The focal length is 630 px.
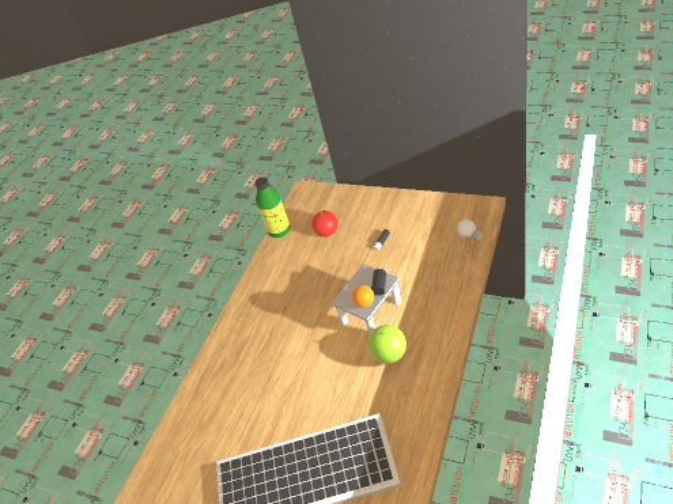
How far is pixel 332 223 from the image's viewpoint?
56.37 inches

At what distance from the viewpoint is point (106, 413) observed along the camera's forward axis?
2054 millimetres

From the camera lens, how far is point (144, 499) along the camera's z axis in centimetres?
111.2

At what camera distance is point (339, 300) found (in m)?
1.239

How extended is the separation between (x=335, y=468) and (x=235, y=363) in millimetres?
319

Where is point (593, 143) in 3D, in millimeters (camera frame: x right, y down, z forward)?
(500, -212, 1239)

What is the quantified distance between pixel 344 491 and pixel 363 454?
0.226 ft

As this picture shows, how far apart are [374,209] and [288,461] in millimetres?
635

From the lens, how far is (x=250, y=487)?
3.511ft

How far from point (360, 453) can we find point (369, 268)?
369 millimetres

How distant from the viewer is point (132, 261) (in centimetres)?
253.6

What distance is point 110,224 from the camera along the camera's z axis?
2.728 m

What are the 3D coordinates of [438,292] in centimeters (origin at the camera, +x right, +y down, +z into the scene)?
(20.6, 8.2, 129.1)

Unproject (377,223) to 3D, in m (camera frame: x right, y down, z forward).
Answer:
(0.094, -0.066, 1.463)

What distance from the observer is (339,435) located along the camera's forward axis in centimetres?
110.2

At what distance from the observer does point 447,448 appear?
1.747 meters
